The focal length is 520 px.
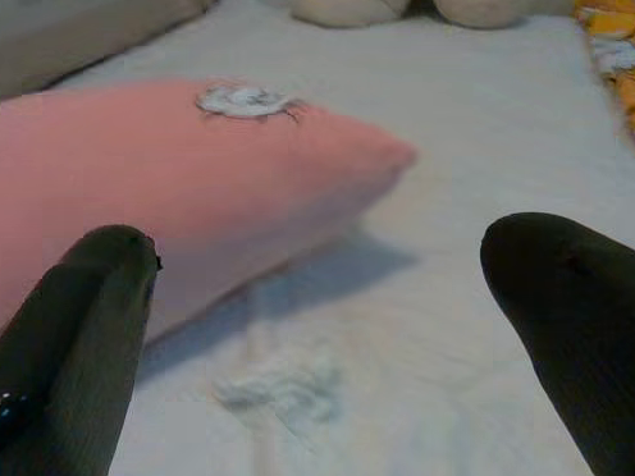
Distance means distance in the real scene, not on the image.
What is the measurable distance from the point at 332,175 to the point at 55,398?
290 mm

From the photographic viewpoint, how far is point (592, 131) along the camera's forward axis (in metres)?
0.640

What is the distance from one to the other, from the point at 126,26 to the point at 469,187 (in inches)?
26.92

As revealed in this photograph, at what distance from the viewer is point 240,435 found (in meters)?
0.305

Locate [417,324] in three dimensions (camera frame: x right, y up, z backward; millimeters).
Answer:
(70, -61, -378)

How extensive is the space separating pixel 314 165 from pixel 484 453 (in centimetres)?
19.5

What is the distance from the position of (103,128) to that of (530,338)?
0.965ft

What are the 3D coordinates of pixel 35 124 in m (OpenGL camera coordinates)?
(-0.176, 0.070, -0.312)

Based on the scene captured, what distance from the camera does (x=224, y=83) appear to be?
394mm

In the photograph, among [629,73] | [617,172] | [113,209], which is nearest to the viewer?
[113,209]

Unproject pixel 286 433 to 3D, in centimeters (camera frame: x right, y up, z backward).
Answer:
(-1.9, -11.2, -30.6)

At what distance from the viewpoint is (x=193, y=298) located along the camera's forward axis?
326 millimetres

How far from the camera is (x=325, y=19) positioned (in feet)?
3.345

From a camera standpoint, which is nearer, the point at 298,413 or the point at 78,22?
the point at 298,413

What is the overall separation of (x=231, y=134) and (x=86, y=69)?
24.27 inches

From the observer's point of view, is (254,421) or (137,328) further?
(254,421)

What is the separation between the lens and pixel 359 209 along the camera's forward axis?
368 mm

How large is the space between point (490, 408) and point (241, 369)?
0.501 ft

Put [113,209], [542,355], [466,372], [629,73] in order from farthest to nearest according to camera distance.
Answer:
[629,73]
[466,372]
[113,209]
[542,355]

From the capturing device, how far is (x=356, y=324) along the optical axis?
1.237ft

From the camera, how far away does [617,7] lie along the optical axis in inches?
40.41

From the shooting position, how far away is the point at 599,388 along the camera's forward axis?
7.7cm
